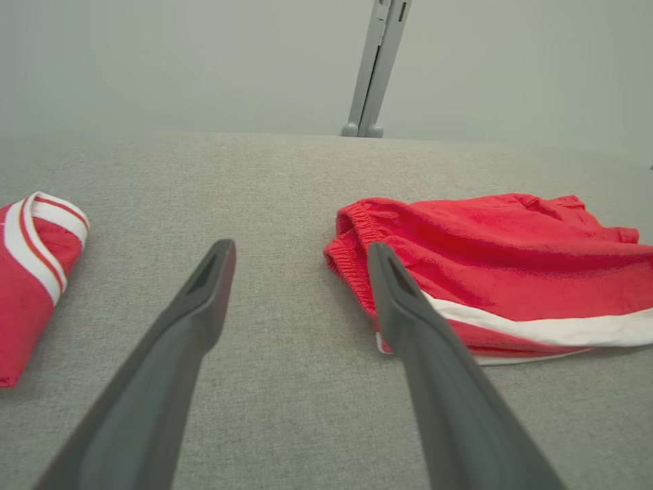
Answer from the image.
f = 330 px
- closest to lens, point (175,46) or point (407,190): point (407,190)
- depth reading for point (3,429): 153 millimeters
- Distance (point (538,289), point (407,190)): 155 millimeters
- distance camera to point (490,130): 909 millimeters
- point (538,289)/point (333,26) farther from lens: point (333,26)
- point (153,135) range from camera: 386 millimeters
